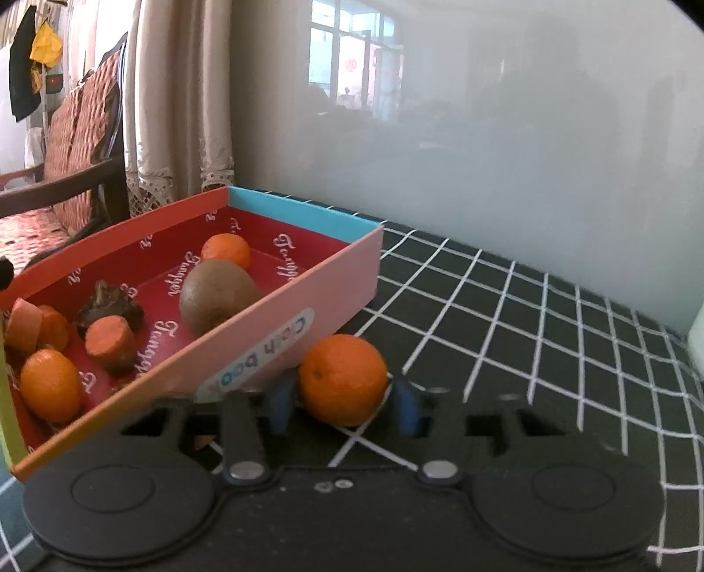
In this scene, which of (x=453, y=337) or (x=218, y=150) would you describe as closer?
(x=453, y=337)

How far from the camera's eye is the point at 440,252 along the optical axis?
333mm

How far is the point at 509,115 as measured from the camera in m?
0.286

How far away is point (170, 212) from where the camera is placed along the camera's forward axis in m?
0.242

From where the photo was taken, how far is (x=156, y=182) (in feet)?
1.544

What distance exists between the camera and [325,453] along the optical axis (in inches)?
5.65

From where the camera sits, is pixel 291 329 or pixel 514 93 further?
pixel 514 93

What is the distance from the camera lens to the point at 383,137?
15.22 inches

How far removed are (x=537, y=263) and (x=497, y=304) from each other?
5.16 inches

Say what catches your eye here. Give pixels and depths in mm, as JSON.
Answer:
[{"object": "orange", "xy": [342, 379], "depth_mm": 138}, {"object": "colourful cardboard box", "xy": [307, 304], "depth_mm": 158}, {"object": "dark fruit", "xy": [109, 308], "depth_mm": 168}, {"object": "tablecloth", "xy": [528, 330], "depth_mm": 229}, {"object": "kiwi", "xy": [217, 295], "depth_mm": 168}]

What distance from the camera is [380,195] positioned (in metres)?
0.426

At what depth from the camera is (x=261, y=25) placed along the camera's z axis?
0.396 m

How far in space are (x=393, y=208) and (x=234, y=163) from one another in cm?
33.4

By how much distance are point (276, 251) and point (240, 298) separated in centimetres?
12.1

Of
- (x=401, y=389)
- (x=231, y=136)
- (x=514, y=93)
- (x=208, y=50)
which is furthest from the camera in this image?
(x=231, y=136)

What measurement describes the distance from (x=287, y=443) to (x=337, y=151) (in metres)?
0.400

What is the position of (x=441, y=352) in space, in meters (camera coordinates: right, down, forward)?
(0.063, 0.035, 0.207)

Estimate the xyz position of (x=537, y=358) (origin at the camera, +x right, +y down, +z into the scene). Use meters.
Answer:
(0.137, 0.043, 0.204)
